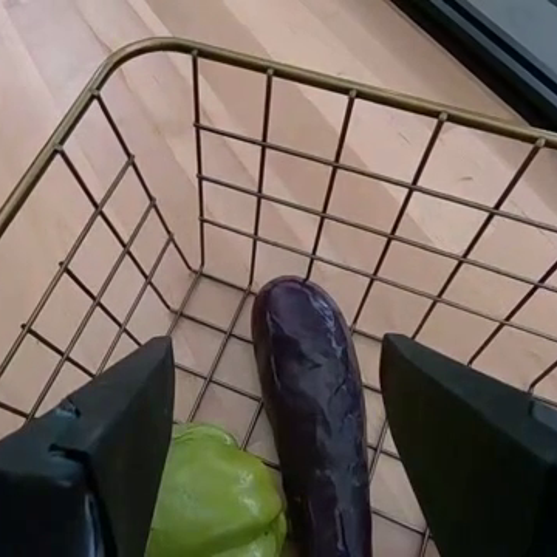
Query: Tell me how far into the scene the pale green leafy vegetable @ 201,503 sits, measured from the camera. No need to be exact. Tell me briefly.
Result: 17 centimetres or so.
Query: How far sideways must you move the gripper to be aligned with the pale green leafy vegetable @ 201,503? No need to be exact. Tell me briefly.
Result: Best guess: 2 centimetres to the left.
Query: whats the distance gripper tips -> the long dark purple eggplant @ 316,406
No need to be exact. Tell me briefly.
Result: I'd put it at 9 centimetres.
